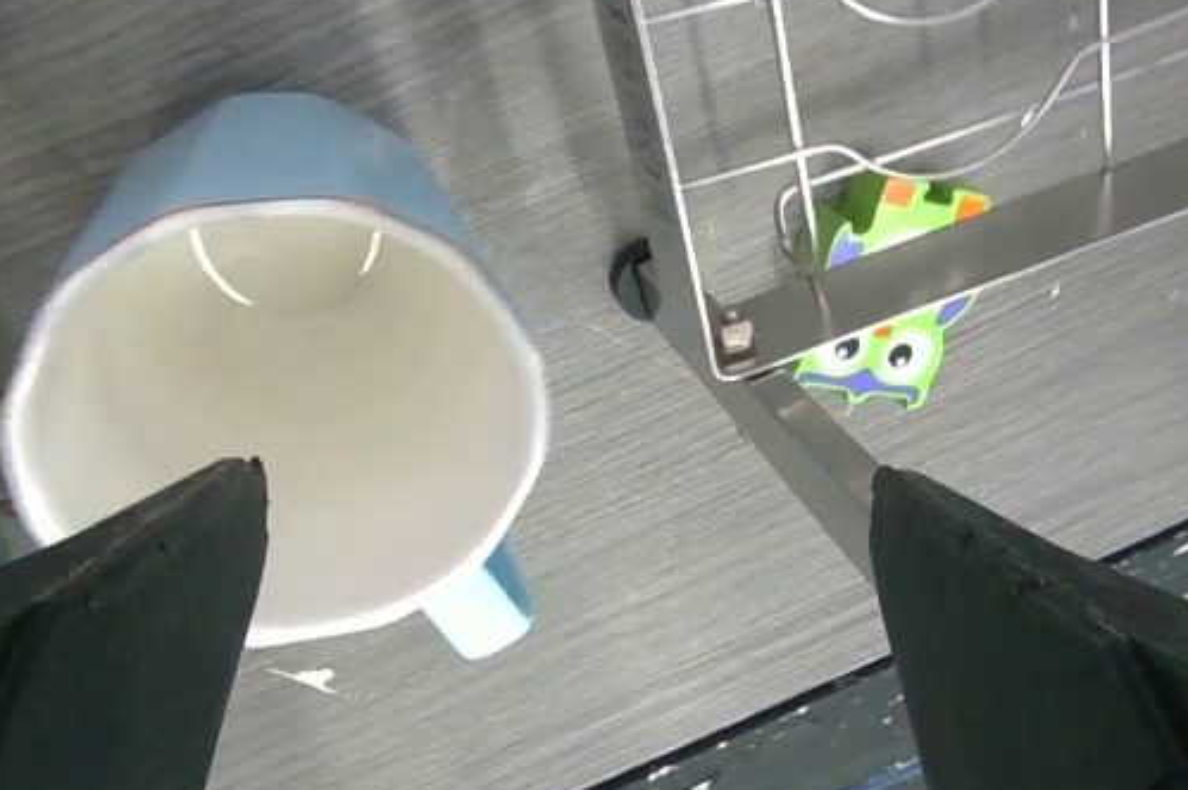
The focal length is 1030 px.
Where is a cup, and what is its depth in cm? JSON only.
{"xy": [277, 322], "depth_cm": 27.0}
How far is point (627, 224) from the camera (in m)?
0.286
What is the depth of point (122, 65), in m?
0.236
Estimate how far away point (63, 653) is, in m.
0.091
